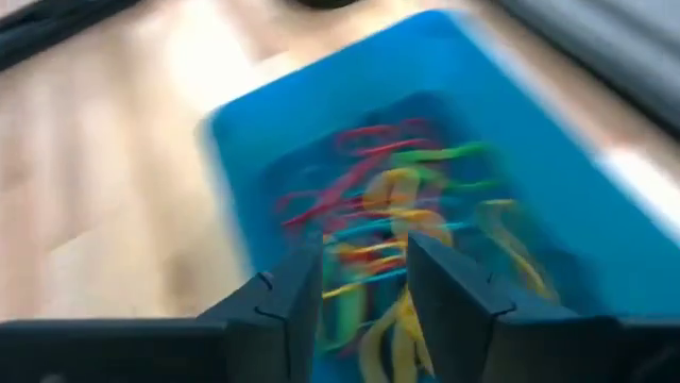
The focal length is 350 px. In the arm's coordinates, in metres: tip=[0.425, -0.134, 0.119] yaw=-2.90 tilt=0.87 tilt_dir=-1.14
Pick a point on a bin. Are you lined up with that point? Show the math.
Bin: pixel (595, 213)
Where the gripper would land, going straight down: (394, 303)
Offset right in the image ≈ 0.114 m
Offset up in the image ≈ 0.043 m
Image right, in the arm's axes = (cos(yaw), sin(yaw)) = (cos(-2.90), sin(-2.90)) = (-0.971, -0.239)
Image up, in the arm's axes = (-sin(yaw), cos(yaw)) = (0.239, -0.971)
Move = offset right * image right + offset up * image up = 0.114 * (-0.971, -0.239) + 0.043 * (0.239, -0.971) = (-0.100, -0.069) m
New position = tip + move = (0.425, -0.134) + (-0.100, -0.069) = (0.325, -0.203) m
Distance to move = sqrt((-0.100)^2 + (-0.069)^2) = 0.121 m
Lined up (within 0.02 m)? 0.121 >= 0.02, so no
